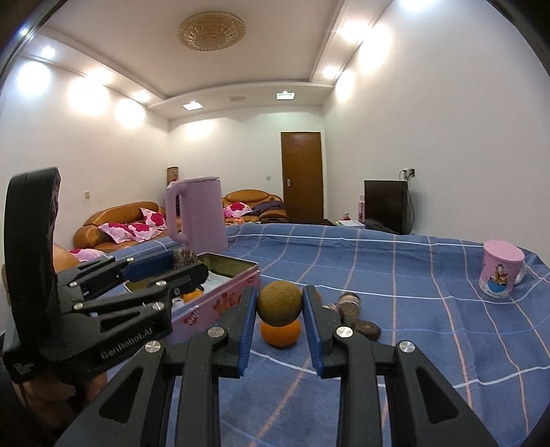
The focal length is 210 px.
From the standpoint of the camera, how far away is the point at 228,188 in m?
4.447

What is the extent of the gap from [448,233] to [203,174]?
177.71 inches

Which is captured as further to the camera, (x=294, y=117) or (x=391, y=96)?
(x=294, y=117)

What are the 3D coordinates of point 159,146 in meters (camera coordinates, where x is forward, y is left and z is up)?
(3.778, 2.564, 1.954)

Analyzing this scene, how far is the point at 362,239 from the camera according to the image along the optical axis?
466 millimetres

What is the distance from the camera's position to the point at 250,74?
281.4cm

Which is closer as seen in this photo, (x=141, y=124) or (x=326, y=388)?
(x=326, y=388)

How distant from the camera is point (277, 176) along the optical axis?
445.5 cm

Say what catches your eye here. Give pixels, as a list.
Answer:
- pink cup (502,271)

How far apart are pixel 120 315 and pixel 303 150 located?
473.8cm

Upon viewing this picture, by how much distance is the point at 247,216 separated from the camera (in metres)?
3.508

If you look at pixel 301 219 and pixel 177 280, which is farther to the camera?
pixel 301 219

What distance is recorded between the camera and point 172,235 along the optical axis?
50.5 centimetres

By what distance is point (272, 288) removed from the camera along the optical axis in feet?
0.374

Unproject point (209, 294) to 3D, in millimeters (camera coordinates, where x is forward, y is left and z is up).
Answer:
(261, 89, -76)

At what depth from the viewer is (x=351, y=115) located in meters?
2.583

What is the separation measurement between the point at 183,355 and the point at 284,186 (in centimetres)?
460.0

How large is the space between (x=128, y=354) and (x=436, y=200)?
5.513ft
